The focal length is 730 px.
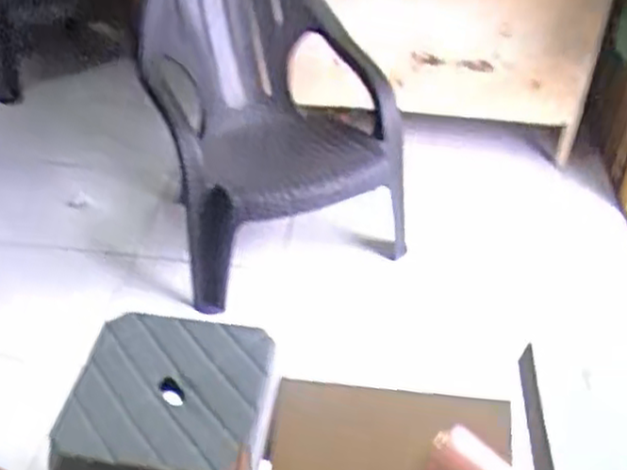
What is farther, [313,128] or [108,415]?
[313,128]

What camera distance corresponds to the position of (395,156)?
5.658ft

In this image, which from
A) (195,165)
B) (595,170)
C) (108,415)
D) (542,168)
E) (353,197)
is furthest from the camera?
(595,170)

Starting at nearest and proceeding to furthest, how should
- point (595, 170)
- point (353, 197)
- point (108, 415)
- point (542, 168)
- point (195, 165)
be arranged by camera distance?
point (108, 415), point (195, 165), point (353, 197), point (542, 168), point (595, 170)

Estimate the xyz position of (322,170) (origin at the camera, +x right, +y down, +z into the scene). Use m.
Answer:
(0.023, -0.161, 1.836)

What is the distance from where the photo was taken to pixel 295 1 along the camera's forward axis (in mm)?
1614

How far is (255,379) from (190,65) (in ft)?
3.086

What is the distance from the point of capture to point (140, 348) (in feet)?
3.418

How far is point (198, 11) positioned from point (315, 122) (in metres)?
0.408

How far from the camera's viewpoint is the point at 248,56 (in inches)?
70.57

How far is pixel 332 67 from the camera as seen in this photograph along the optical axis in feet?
6.245

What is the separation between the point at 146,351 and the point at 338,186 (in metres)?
0.677

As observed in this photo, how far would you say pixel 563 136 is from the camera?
6.971 feet

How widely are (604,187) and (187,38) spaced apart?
141.0cm

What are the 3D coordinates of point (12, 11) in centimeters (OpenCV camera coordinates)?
(-100.1, -74.4, 239.3)

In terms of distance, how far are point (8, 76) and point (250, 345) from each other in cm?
184.7

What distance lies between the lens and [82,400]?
97.6 cm

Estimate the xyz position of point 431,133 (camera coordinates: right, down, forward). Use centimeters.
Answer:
(32.1, -27.8, 201.9)

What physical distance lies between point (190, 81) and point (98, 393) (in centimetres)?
91.7

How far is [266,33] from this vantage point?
1.701 meters

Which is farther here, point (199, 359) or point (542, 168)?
point (542, 168)

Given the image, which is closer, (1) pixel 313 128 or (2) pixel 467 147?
(1) pixel 313 128

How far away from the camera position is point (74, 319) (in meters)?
1.951
